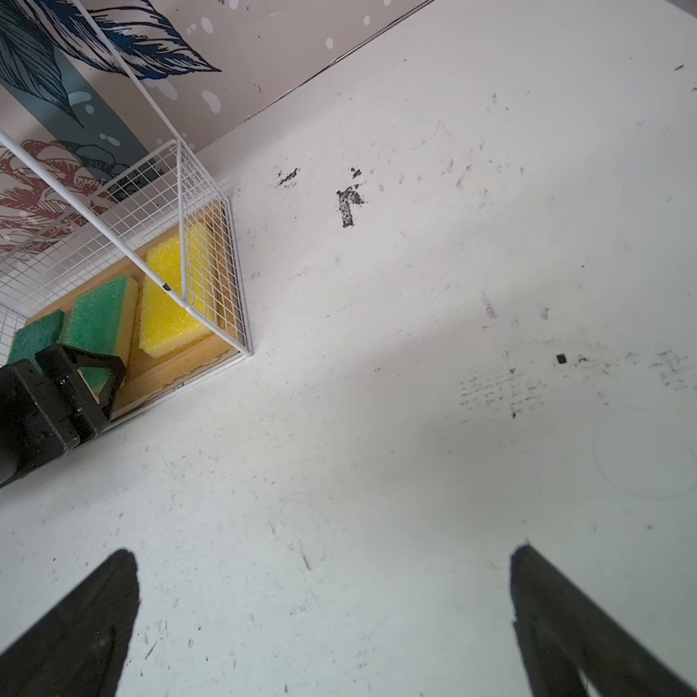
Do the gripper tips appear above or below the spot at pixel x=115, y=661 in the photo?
above
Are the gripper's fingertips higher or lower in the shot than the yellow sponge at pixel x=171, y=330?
lower
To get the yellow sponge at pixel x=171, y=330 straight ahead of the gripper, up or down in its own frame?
down
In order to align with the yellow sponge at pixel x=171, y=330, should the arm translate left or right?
left
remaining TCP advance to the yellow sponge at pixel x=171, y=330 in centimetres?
24.2
